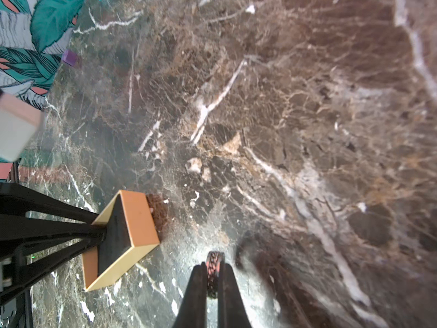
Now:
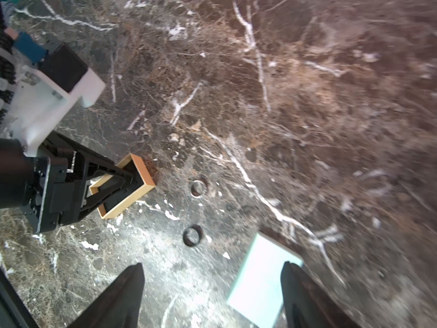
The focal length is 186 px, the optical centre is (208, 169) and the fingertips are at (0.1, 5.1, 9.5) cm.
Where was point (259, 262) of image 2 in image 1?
out of view
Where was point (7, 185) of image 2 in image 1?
out of view
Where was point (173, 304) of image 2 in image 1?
out of view
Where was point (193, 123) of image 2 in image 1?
[227, 139]
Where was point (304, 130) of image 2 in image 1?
out of view
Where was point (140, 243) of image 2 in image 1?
out of view
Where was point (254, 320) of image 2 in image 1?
out of view
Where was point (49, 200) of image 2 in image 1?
out of view
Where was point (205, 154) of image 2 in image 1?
[248, 205]
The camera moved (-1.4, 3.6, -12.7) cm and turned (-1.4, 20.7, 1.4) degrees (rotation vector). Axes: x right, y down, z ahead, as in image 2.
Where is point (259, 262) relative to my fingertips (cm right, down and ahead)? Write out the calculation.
Same point in image 1: out of view, so can't triangulate
Depth ≈ 19.8 cm
Right of the camera ≈ 5.4 cm
Down from the camera ≈ 9.3 cm
Offset = (right, down, depth) − fingertips = (5.4, 9.3, 19.8) − (0.1, 5.1, 9.5) = (5.3, 4.2, 10.3) cm
Is that point where the fingertips would close? no
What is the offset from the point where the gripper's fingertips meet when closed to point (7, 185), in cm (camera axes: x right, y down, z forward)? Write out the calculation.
Same point in image 1: out of view, so can't triangulate
Depth ≈ 14.4 cm
Right of the camera = (x − centre x) × depth / focal length = (7 − 208) × 14.4 / 186 = -15.6 cm
Down from the camera = (y − centre y) × depth / focal length = (185 − 169) × 14.4 / 186 = 1.2 cm
Offset = (right, down, depth) − fingertips = (-15.6, 1.2, 14.4) − (0.1, 5.1, 9.5) = (-15.7, -3.9, 4.9) cm
Is that point where the fingertips would close? no
